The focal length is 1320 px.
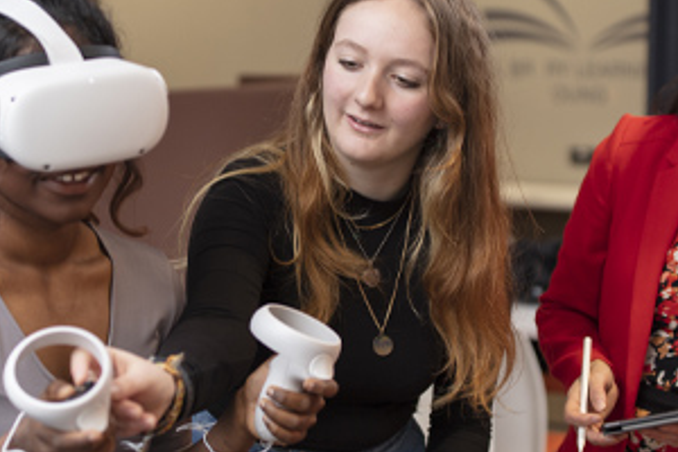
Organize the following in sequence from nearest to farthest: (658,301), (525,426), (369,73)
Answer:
(369,73) → (658,301) → (525,426)

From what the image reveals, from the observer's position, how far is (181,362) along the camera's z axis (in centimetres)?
113

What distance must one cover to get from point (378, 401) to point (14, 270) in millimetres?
506

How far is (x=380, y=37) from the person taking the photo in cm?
140

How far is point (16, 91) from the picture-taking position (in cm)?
103

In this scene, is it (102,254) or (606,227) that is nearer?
(102,254)

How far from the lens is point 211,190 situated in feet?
4.71

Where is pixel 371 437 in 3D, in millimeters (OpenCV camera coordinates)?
(37, 239, 1483)

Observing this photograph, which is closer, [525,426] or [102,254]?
[102,254]

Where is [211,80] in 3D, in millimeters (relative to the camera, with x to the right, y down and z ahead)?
(-973, -1109, 10114)

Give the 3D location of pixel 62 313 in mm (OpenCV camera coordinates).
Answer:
(-236, 74, 1125)

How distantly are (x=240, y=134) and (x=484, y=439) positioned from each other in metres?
3.84

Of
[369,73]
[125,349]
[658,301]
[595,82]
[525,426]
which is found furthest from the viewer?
[595,82]

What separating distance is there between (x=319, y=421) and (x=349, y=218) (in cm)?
23

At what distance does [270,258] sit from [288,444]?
215 millimetres

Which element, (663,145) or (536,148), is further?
(536,148)

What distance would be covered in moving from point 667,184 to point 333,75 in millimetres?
536

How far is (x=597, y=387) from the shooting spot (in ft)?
5.28

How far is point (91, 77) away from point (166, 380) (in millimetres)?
253

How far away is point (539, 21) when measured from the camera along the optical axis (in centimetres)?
869

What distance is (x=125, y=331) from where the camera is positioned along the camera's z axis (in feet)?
3.84

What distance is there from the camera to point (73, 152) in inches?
41.4

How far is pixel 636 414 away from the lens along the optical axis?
168 cm
